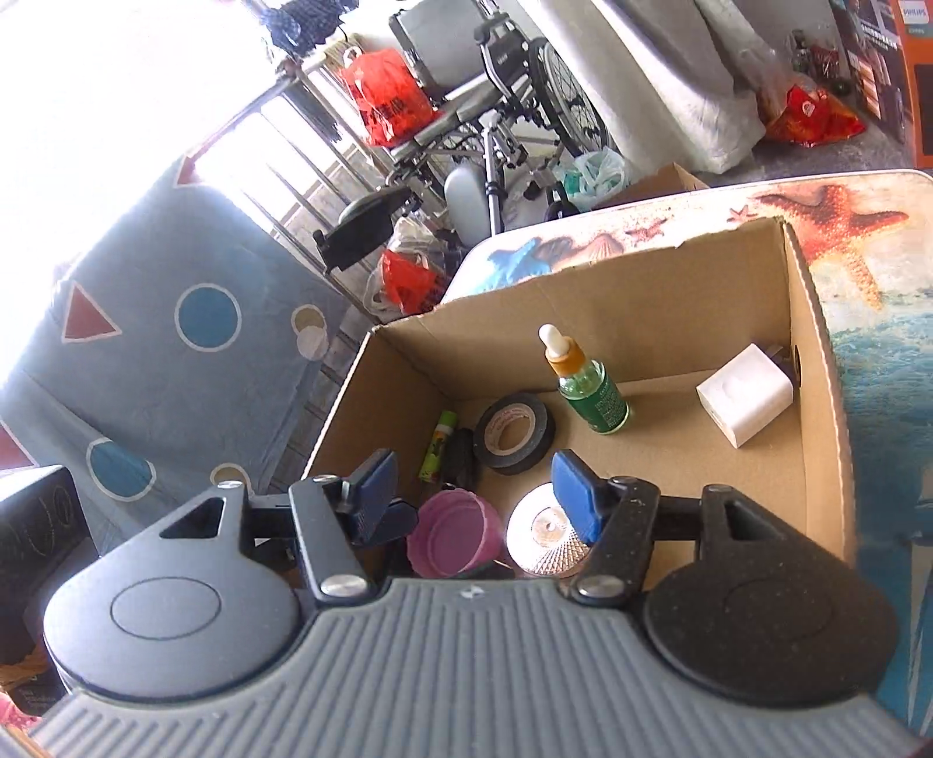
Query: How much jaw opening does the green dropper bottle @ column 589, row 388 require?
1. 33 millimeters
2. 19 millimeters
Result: 1. 33 millimeters
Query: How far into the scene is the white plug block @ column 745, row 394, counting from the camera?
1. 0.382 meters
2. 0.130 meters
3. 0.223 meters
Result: 3. 0.223 meters
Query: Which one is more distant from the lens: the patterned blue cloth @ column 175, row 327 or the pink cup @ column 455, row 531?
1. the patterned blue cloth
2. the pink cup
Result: 1. the patterned blue cloth
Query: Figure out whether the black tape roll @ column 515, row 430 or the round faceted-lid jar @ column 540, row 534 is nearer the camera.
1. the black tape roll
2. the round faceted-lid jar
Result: 2. the round faceted-lid jar
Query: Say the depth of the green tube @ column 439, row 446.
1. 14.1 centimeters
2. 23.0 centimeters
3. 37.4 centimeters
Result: 3. 37.4 centimeters
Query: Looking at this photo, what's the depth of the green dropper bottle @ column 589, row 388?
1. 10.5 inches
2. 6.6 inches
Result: 1. 10.5 inches
